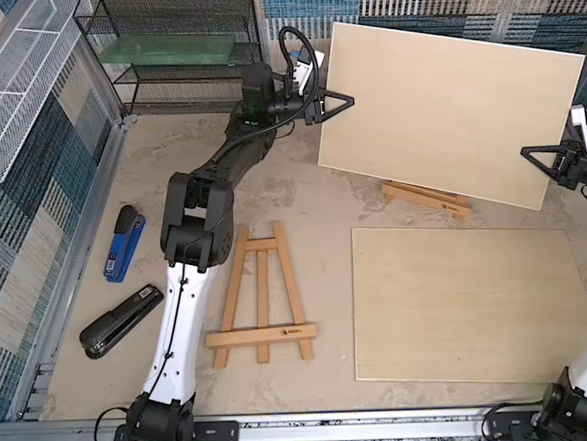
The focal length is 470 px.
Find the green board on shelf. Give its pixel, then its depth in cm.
(129, 48), 100.7 cm
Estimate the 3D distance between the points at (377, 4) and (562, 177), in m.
0.533
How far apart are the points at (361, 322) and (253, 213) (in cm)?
33.3
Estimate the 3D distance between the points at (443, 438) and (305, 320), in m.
0.297
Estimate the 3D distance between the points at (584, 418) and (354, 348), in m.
0.363
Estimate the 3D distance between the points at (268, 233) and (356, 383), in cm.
33.6
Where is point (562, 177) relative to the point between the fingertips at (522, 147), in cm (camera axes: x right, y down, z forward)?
4.9, 5.3, -5.0
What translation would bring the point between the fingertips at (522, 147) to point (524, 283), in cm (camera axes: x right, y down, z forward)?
2.2, 26.8, 4.4
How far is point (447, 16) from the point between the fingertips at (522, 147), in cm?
37.6
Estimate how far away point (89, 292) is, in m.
0.947
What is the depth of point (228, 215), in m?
0.684
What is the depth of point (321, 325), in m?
0.868
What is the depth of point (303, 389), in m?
0.812
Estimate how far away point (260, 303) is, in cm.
89.9
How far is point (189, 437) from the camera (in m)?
0.686
